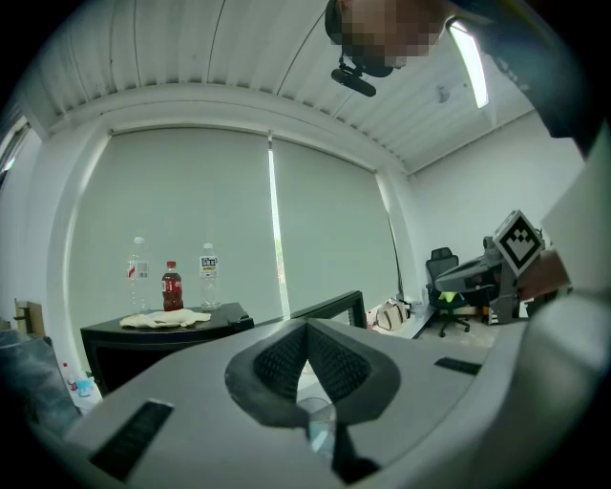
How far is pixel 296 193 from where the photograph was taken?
1.277 meters

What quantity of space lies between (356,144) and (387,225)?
4.080ft

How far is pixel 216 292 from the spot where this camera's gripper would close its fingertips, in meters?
0.436

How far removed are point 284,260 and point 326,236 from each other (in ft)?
1.557

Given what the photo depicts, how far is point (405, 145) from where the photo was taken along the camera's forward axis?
1890mm

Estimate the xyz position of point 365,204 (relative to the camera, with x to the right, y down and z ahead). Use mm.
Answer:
(821, -560, 1751)

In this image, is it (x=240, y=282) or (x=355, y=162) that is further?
(x=355, y=162)

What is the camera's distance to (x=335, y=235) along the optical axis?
138.1 cm

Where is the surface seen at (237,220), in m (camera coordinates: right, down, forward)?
(-0.468, -0.201, 0.987)

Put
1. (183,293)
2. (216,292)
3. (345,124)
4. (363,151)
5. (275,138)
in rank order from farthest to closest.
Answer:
(363,151) > (345,124) > (275,138) > (183,293) > (216,292)

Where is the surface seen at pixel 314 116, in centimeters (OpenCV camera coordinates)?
(14.5, -150.5, 132.2)

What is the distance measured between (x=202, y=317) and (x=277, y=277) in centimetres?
76.0

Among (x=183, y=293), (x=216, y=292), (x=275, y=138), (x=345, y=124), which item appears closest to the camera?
(x=216, y=292)

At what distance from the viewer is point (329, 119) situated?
1423 millimetres

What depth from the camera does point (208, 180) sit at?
0.938m

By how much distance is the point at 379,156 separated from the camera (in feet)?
6.390

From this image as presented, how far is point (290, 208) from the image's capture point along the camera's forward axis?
121.4 centimetres

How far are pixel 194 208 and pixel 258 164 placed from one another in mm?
667

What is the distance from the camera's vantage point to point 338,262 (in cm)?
132.7

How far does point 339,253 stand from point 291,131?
4.688ft

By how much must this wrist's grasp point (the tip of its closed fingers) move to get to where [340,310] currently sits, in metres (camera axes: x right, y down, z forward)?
(0.100, 0.125, 0.273)

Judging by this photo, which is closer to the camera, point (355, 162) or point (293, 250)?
point (293, 250)

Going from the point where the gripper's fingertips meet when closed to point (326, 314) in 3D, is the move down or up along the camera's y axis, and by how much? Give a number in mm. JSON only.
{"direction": "down", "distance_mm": 115}

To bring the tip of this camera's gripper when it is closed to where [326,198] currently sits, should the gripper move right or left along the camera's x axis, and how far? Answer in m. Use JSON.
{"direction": "right", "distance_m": 0.240}

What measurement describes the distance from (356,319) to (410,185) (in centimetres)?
313.1

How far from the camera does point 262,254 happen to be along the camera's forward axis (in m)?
1.018
